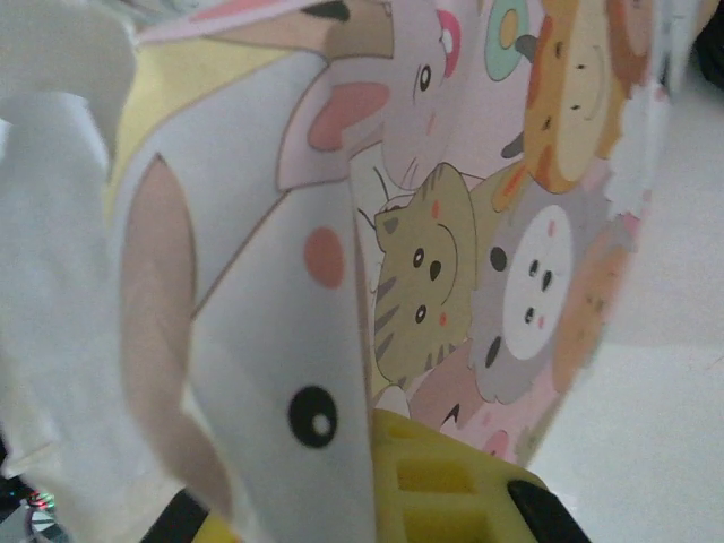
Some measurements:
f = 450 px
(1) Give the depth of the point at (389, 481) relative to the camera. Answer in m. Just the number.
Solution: 0.064
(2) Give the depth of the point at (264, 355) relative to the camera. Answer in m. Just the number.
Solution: 0.059
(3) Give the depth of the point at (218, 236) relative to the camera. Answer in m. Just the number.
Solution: 0.060
